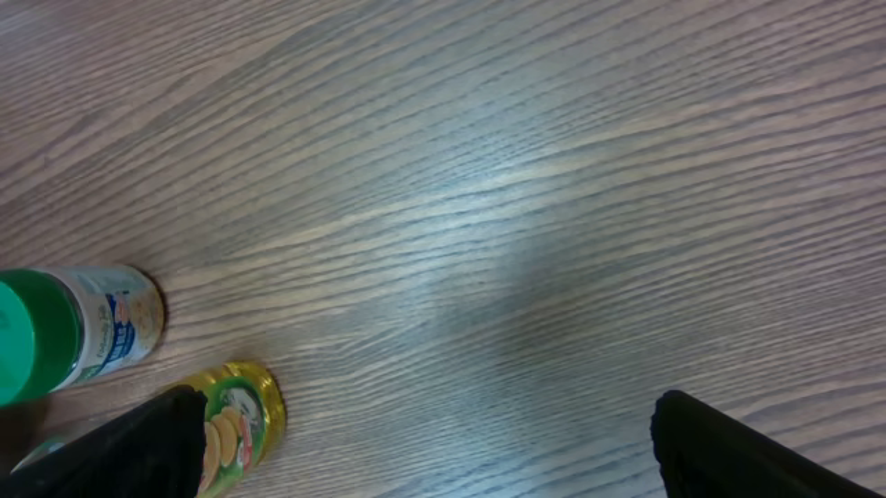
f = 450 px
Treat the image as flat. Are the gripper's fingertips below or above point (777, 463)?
The gripper's fingertips appear above point (777, 463) in the image.
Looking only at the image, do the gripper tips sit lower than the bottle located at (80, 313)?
Yes.
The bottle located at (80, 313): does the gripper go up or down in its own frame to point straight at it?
In the gripper's frame, pointing straight at the bottle located at (80, 313) requires the gripper to move down.
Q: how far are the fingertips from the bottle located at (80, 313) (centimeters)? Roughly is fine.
The distance separating the bottle located at (80, 313) from the fingertips is 23 centimeters.
